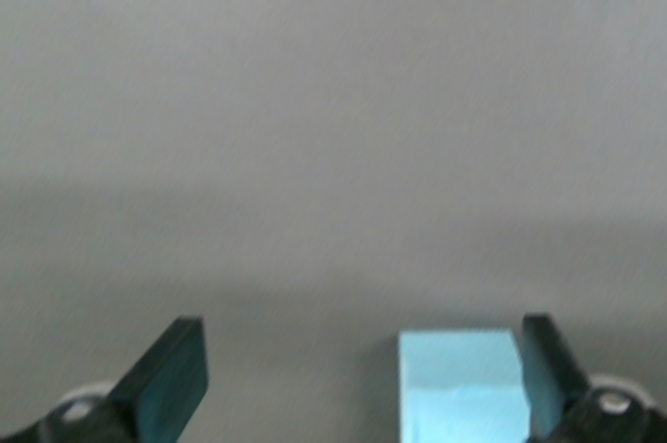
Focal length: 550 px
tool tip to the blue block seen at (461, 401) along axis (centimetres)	8.2
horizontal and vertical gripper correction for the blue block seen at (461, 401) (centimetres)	right 3.8, down 6.4
